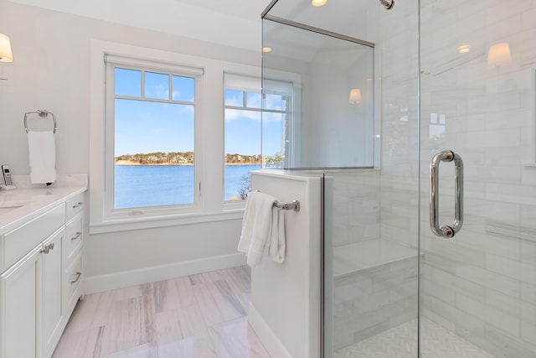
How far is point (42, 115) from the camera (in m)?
2.02
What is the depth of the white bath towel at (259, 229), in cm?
135.4
